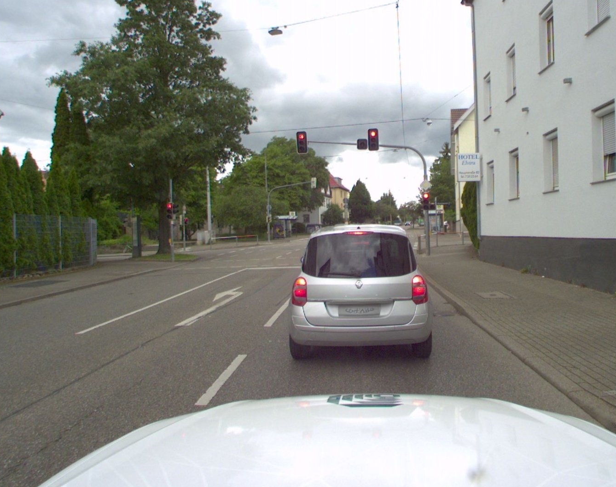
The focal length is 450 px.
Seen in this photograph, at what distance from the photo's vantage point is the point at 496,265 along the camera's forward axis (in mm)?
13935

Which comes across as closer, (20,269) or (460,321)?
(460,321)

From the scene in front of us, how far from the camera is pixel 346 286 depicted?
482 cm

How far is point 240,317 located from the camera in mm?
7885

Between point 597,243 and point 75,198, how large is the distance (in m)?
19.3

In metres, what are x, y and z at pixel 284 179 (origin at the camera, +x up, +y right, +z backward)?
(8.97, -2.98, -63.32)

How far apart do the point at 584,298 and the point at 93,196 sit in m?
27.6

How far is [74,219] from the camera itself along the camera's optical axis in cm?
1964

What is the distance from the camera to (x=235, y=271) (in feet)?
55.4

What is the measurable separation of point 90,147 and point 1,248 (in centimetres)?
1049

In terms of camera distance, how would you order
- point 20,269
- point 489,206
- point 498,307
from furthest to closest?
point 20,269
point 489,206
point 498,307

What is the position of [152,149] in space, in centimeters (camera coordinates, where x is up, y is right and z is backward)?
(449, -729, -2228)

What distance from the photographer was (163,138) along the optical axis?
937 inches

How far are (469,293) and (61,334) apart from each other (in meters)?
7.25

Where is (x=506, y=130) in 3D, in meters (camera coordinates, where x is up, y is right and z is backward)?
(3.34, 6.00, -12.69)

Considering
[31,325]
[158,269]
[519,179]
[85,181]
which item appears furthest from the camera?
[85,181]

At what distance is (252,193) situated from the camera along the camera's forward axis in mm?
52768

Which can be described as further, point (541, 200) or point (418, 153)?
point (418, 153)

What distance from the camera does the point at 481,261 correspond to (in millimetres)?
15704

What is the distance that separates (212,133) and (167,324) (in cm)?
2026

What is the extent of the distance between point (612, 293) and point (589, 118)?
11.1 feet

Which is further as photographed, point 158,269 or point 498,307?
point 158,269

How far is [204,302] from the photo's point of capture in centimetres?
996
